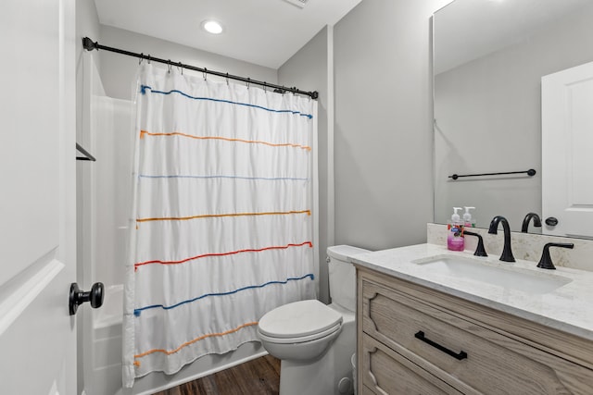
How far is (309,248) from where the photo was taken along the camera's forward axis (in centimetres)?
213

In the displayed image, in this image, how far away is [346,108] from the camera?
199 centimetres

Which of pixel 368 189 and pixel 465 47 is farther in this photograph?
pixel 368 189

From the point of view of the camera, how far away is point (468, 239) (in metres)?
1.23

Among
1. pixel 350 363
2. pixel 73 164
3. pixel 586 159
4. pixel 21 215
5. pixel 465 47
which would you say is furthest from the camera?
pixel 350 363

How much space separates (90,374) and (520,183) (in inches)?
91.8

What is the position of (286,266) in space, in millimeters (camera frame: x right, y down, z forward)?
(-74, 528, 2010)

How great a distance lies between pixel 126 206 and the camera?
6.87 feet

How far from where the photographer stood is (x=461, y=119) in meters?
1.29

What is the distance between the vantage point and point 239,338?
5.98 feet

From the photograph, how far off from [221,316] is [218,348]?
0.21 meters

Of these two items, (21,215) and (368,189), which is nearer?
(21,215)

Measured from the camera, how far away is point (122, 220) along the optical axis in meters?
2.07

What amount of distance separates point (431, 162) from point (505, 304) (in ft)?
3.10

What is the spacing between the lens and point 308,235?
2.13 m

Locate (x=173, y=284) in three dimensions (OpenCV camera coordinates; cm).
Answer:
(-74, 53, 160)

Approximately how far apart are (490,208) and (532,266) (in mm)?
312

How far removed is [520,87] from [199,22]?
209 cm

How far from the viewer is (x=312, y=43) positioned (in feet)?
7.34

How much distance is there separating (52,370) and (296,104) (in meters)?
1.98

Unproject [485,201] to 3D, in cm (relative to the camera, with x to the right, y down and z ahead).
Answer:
(86, 2, 121)

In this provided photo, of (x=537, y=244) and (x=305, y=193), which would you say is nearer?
(x=537, y=244)

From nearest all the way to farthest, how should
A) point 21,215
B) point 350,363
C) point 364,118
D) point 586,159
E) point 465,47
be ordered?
point 21,215 < point 586,159 < point 465,47 < point 350,363 < point 364,118
